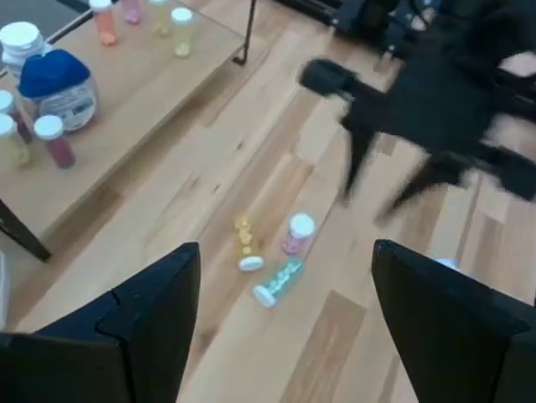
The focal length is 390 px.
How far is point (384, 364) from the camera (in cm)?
41.5
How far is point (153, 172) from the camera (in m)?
0.50
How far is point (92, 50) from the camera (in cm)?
52.6
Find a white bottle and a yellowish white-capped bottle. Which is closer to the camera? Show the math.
White bottle: at (23, 42), depth ≈ 40.3 cm
Yellowish white-capped bottle: at (182, 16), depth ≈ 49.3 cm
Compare the depths: 40.3 < 49.3
Closer to the camera: white bottle
